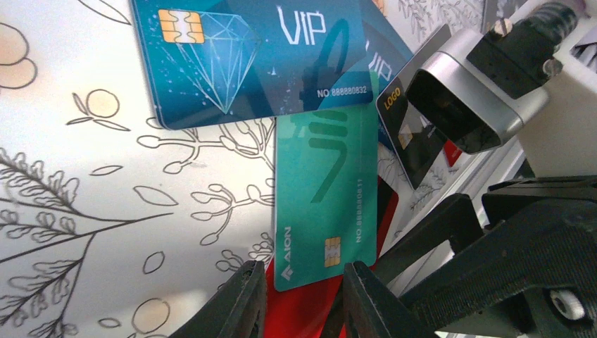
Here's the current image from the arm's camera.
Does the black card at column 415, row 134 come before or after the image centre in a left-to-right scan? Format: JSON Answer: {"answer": "after"}
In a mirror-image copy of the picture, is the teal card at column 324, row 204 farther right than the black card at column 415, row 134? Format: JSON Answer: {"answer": "yes"}
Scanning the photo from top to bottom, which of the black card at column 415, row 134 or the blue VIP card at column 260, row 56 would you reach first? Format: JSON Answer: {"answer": "the blue VIP card"}
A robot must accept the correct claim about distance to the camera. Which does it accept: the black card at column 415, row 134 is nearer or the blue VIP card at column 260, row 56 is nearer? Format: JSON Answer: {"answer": "the blue VIP card is nearer"}
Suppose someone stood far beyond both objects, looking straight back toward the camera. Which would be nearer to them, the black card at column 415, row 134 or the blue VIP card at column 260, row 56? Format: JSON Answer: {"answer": "the black card"}
